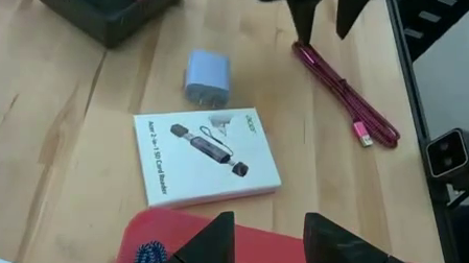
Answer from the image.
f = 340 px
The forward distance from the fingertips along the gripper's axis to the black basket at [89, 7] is 21.7 cm.
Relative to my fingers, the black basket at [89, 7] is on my left.
